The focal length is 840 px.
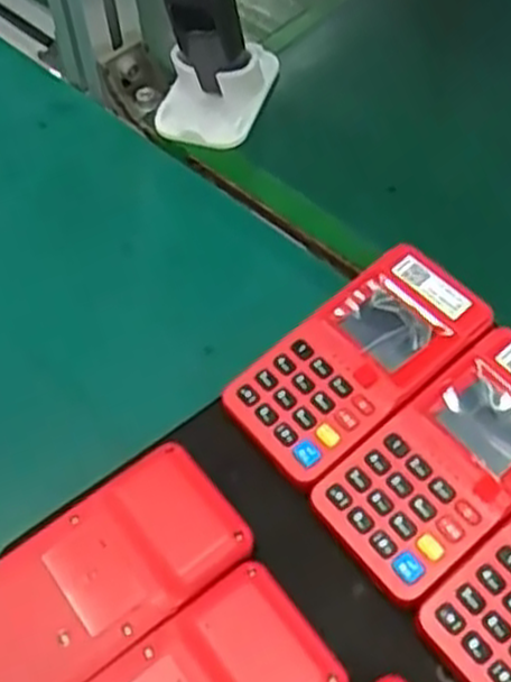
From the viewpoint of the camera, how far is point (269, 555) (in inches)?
14.62

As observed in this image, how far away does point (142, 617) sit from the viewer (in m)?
0.34

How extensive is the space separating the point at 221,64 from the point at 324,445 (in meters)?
0.26

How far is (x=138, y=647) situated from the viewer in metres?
0.33

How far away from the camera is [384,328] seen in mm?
399

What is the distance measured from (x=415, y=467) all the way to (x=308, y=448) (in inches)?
1.81

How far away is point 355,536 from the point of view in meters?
0.35

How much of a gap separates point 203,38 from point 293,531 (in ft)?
0.95

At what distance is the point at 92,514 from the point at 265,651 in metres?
0.09

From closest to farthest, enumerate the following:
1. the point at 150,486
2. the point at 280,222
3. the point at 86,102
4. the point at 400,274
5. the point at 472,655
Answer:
the point at 472,655, the point at 150,486, the point at 400,274, the point at 280,222, the point at 86,102

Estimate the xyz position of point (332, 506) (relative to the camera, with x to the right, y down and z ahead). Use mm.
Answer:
(32, 69, 359)

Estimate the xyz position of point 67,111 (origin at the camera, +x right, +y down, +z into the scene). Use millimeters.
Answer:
(-124, -151, 540)

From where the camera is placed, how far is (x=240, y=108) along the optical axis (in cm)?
52.9

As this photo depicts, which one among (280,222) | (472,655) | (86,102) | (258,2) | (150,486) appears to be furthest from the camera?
(258,2)

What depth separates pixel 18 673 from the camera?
0.33 meters

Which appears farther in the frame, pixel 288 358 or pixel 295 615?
pixel 288 358

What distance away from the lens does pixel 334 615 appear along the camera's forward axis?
357mm

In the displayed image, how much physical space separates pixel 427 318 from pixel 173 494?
0.470 feet

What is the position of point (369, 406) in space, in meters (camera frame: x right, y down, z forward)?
(0.051, 0.029, 0.379)

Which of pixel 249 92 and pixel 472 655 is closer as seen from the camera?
pixel 472 655

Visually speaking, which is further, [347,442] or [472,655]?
[347,442]

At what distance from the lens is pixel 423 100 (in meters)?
0.69

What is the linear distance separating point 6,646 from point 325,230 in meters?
0.31
